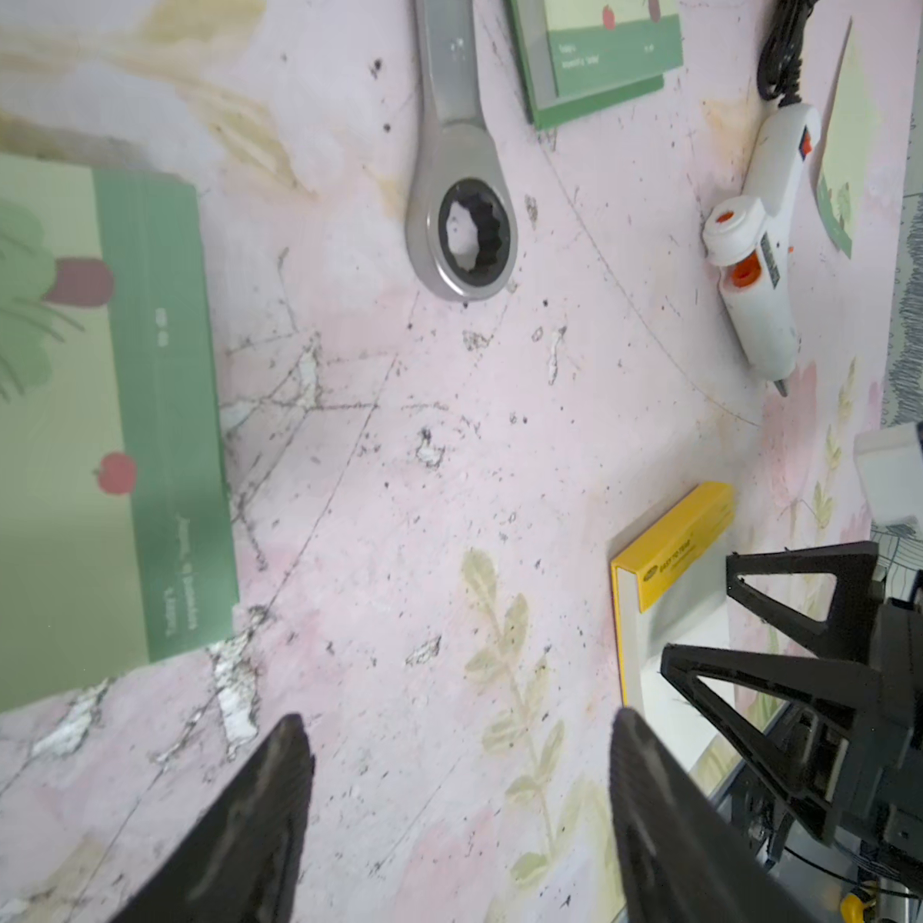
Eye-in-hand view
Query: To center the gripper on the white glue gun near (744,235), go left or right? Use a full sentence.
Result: To grasp the white glue gun near (744,235), the jaws have to slide right.
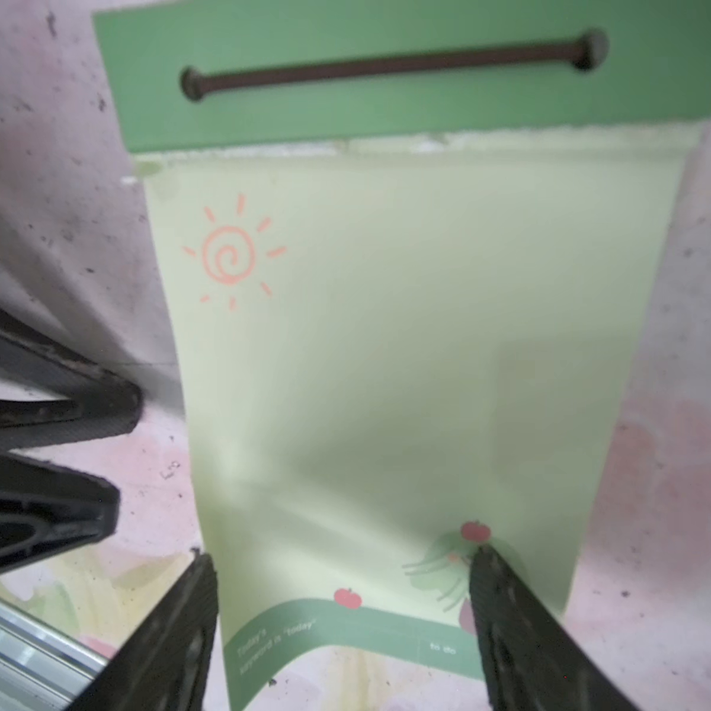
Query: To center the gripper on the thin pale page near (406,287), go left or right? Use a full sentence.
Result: To grasp the thin pale page near (406,287), the jaws have to slide right.
